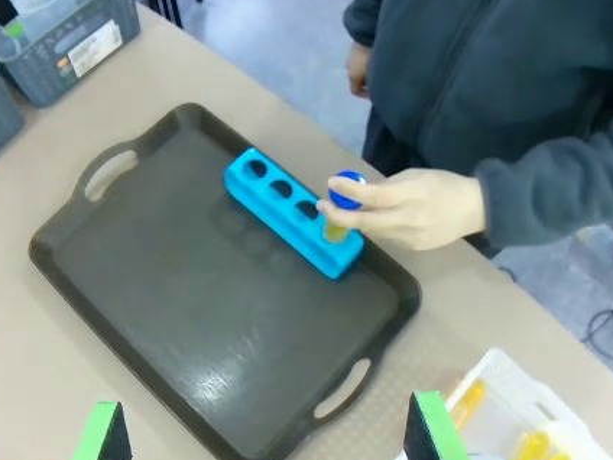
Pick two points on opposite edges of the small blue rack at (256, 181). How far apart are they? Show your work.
True size ≈ 17.2 cm
Edges: (234, 162), (351, 262)
Size in pixels = √((351 − 234)² + (262 − 162)²) = 154 px
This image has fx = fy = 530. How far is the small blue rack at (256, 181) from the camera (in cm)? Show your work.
Depth = focal length × true size ÷ size in pixels = 530 × 17.2 ÷ 154 = 59.2 cm
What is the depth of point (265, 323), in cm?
57.8
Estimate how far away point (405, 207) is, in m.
0.465
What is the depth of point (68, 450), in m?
0.542
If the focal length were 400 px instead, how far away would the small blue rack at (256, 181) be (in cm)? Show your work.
Depth = focal length × true size ÷ size in pixels = 400 × 17.2 ÷ 154 = 44.7 cm
